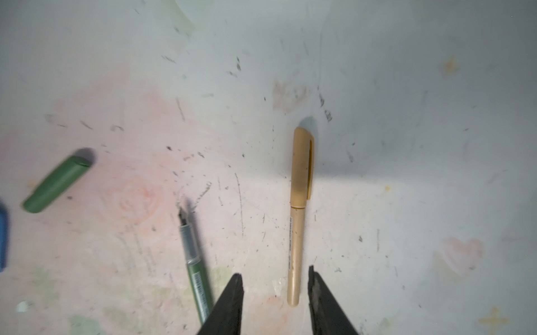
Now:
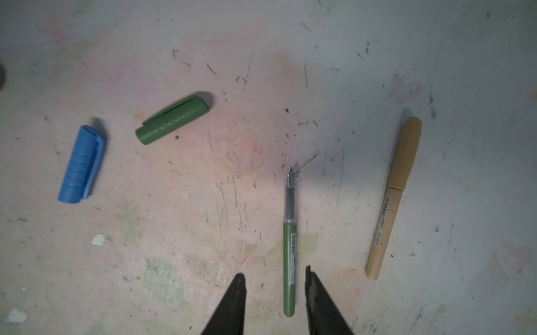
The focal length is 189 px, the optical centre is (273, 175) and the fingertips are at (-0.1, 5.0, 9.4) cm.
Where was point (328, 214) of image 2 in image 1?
[236, 244]
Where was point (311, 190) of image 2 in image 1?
[212, 223]
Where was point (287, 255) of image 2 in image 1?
[196, 296]
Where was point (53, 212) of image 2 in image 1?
out of view
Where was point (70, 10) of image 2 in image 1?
out of view
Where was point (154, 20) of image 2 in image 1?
[22, 91]
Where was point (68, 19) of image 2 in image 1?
out of view
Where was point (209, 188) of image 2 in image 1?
[111, 240]
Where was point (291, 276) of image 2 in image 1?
[203, 315]
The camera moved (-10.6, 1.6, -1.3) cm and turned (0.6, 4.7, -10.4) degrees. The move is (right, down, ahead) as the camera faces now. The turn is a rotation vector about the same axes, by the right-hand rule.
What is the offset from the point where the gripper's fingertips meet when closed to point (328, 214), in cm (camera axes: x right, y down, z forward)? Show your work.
In image 1: (236, 244)
Lens distortion: small
With the camera's turn undone = (236, 244) rotated by (-0.6, -4.7, 10.4) degrees = (207, 238)
Shift in x = 207 - 328 = -121 px
Pixels from centre = 207 - 273 = -66 px
Depth = (focal length × move right - pixels from centre × move ahead) / shift = (189 × (-10.6) - (-66) × (-1.3)) / (-121) = (-2003.4 - 85.8) / (-121) = -2089.2 / (-121) = 17.3 cm
Right of the camera ≈ 5.1 cm
Down from the camera ≈ 3.4 cm
Offset = (right, down, depth) - fingertips = (5.1, 3.4, 17.3) - (-0.1, 5.0, 9.4) = (5.2, -1.6, 7.9) cm
Between the fingers? no
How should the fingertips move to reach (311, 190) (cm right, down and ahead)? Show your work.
In image 1: (212, 223)
Lens distortion: small
With the camera's turn undone = (212, 223) rotated by (-0.6, -4.7, 10.4) degrees = (186, 213)
Shift in x = 186 - 311 = -125 px
Pixels from centre = 186 - 273 = -87 px
Depth = (focal length × move right - pixels from centre × move ahead) / shift = (189 × (-10.6) - (-87) × (-1.3)) / (-125) = (-2003.4 - 113.1) / (-125) = -2116.5 / (-125) = 16.9 cm
Right of the camera = (x - centre x) × depth / focal length = (311 - 273) × 16.9 / 189 = 3.4 cm
Down from the camera = (y - centre y) × depth / focal length = (190 - 175) × 16.9 / 189 = 1.3 cm
Offset = (right, down, depth) - fingertips = (3.4, 1.3, 16.9) - (-0.1, 5.0, 9.4) = (3.5, -3.7, 7.5) cm
Between the fingers? no
